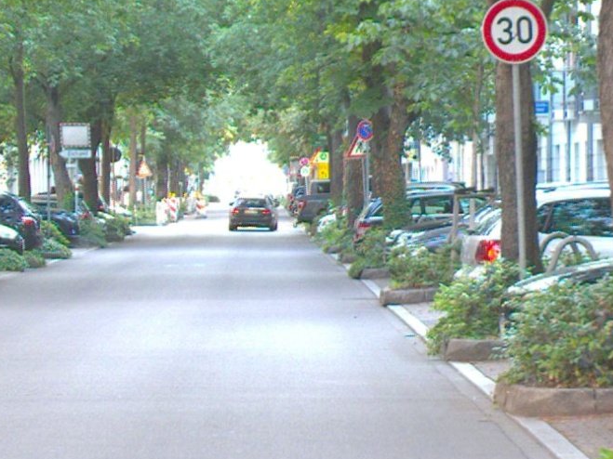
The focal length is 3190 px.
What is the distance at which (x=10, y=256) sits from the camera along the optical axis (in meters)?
57.1

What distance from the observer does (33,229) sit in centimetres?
6651

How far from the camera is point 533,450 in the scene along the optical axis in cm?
1838

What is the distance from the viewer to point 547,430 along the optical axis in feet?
65.7

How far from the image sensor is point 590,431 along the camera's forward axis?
65.1ft

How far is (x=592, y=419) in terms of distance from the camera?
20.6 m
